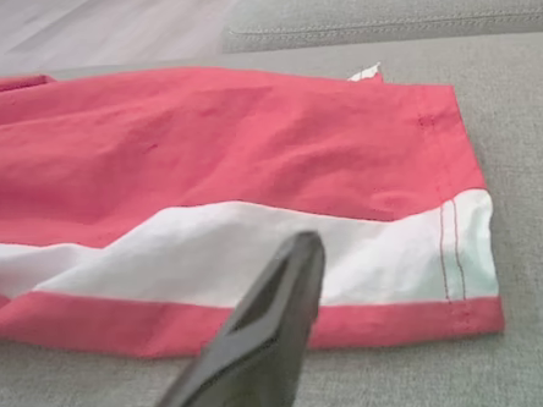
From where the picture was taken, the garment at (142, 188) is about 264 mm away.
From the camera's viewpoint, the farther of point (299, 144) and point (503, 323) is point (299, 144).
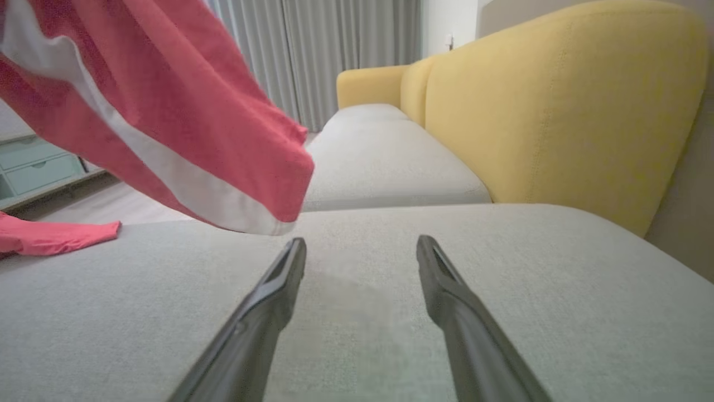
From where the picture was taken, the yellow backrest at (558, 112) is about 474 mm away.
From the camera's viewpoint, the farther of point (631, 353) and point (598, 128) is point (598, 128).
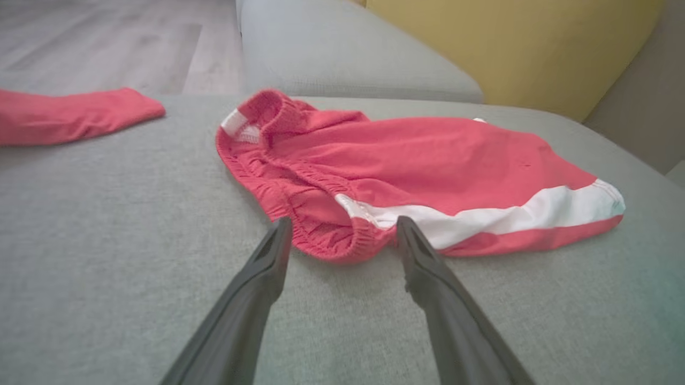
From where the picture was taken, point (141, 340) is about 121 mm away.
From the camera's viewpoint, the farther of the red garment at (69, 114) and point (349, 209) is the red garment at (69, 114).
